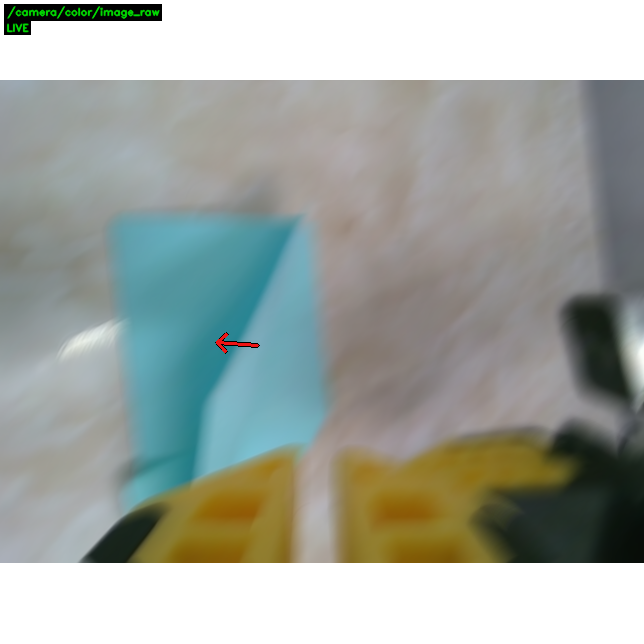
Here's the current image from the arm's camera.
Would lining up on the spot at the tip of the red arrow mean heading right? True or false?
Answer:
False
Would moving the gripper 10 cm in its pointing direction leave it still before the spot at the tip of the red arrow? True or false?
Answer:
False
